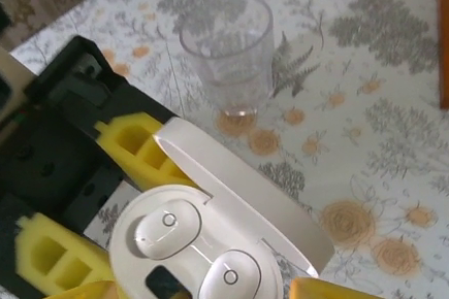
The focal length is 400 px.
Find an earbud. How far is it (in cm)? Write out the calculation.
Location: (171, 226)
Edge pixels: (138, 248), (198, 211)
Size in the image = sqrt((198 - 138)^2 + (248 - 211)^2) = 70 px
True size ≈ 2.2 cm
Depth = focal length * true size / size in the image = 400 * 2.2 / 70 = 12.6 cm
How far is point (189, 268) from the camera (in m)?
0.122
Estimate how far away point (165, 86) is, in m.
0.459
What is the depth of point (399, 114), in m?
0.359
